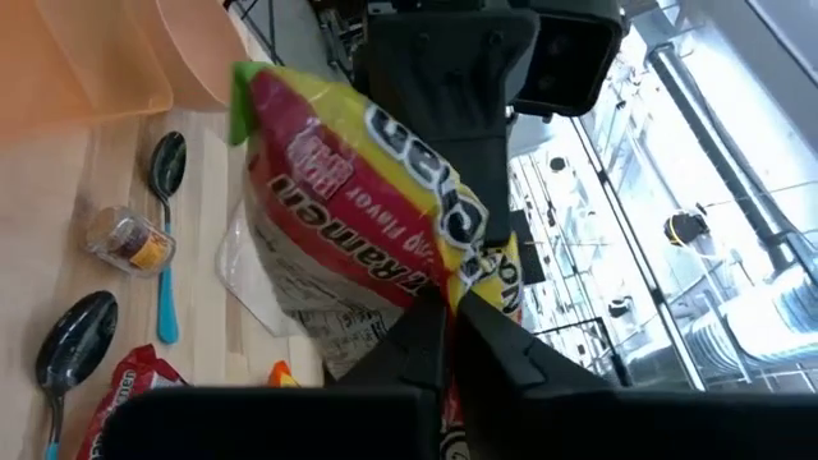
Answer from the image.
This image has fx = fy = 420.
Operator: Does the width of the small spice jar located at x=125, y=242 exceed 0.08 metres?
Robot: no
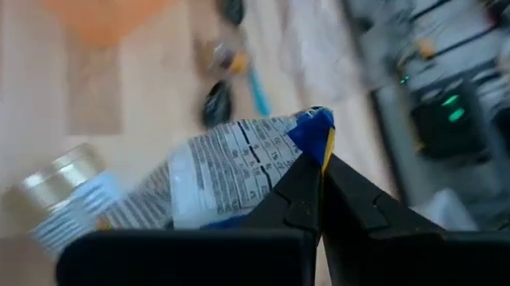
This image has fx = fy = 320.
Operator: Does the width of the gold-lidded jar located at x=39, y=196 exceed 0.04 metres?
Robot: no
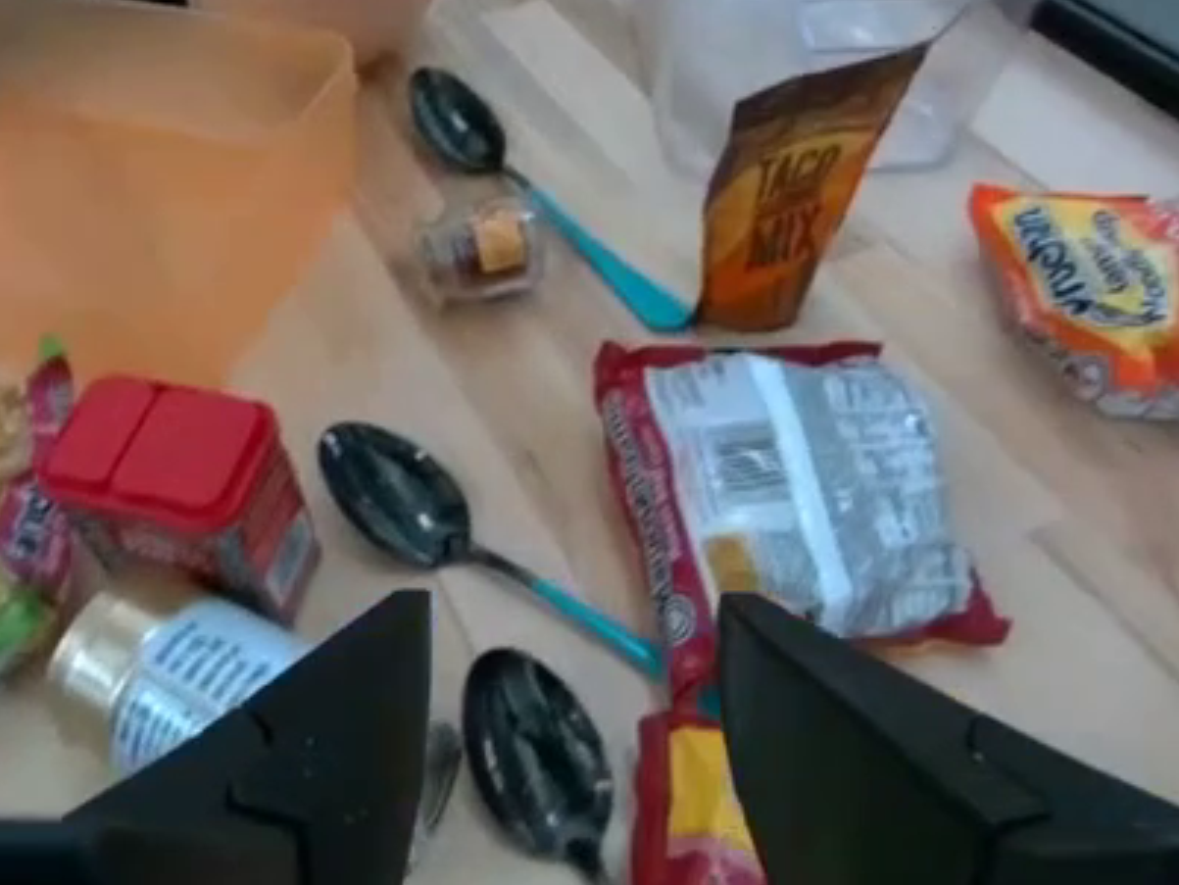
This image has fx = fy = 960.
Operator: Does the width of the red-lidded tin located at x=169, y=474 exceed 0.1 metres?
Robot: no
